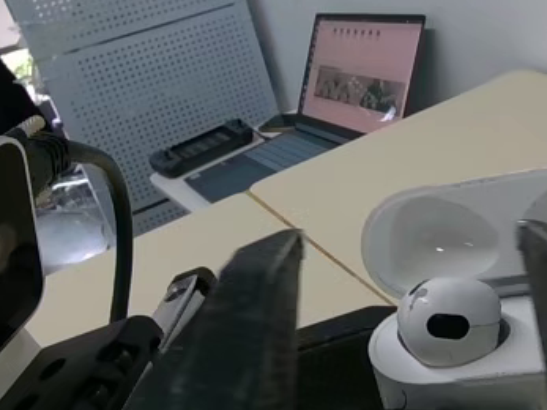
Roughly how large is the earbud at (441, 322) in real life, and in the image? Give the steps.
Physical size ≈ 1.8 cm
Edge pixels: (398, 322), (500, 322)
Apparent size = 500 - 398 = 102 px
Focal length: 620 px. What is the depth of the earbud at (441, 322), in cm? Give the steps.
Depth = focal length · physical size / apparent size = 620 · 1.8 / 102 = 10.9 cm
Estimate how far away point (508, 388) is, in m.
0.104
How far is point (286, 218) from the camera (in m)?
0.593
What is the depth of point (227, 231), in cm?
59.5
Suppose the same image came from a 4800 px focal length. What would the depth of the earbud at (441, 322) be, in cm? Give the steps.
Depth = focal length · physical size / apparent size = 4800 · 1.8 / 102 = 84.7 cm
